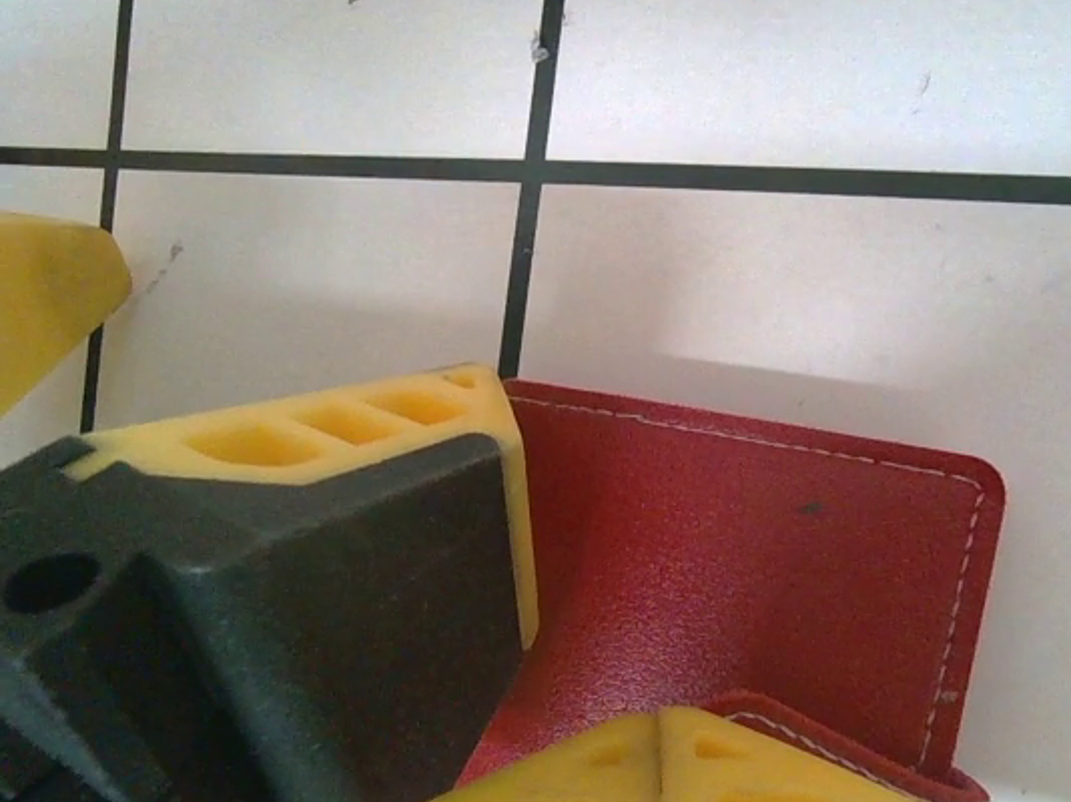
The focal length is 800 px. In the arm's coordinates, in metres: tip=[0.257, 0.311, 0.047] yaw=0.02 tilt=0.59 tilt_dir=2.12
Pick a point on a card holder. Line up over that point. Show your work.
Card holder: pixel (775, 546)
Spot straight below the gripper: (713, 701)
Gap right in the image ~ 0.009 m
Gap up in the image ~ 0.023 m
Image right, in the arm's axes = (cos(yaw), sin(yaw)) = (cos(0.02), sin(0.02)) = (1.000, 0.020)
Image up, in the arm's axes = (-sin(yaw), cos(yaw)) = (-0.020, 1.000)
Move = gap right * image right + gap up * image up = 0.009 * (1.000, 0.020) + 0.023 * (-0.020, 1.000) = (0.009, 0.023) m
Goal = tip + move = (0.257, 0.311) + (0.009, 0.023) = (0.266, 0.334) m
Distance to move = sqrt(0.009**2 + 0.023**2) = 0.025 m
Lined up before the move (within 0.02 m)? 0.025 >= 0.02, so no
